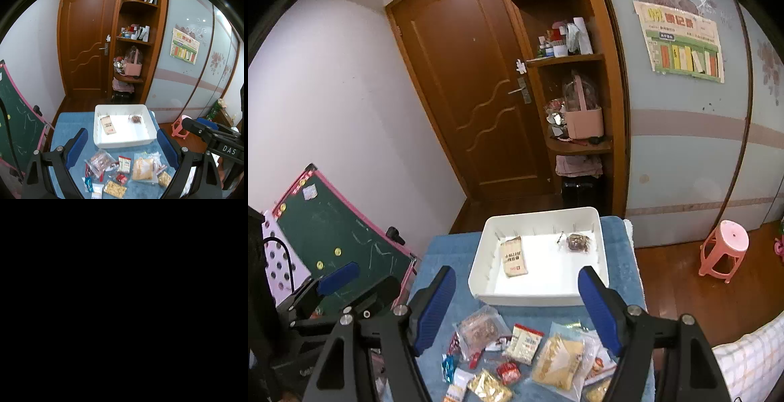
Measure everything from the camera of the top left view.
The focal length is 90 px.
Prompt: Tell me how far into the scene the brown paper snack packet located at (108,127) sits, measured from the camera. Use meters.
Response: 0.517 m.

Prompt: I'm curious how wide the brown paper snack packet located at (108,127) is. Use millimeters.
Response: 63 mm.

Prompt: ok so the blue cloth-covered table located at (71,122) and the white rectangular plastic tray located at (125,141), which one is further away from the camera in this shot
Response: The blue cloth-covered table.

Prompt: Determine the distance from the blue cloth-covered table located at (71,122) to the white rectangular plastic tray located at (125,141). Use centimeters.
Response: 35.2 cm.

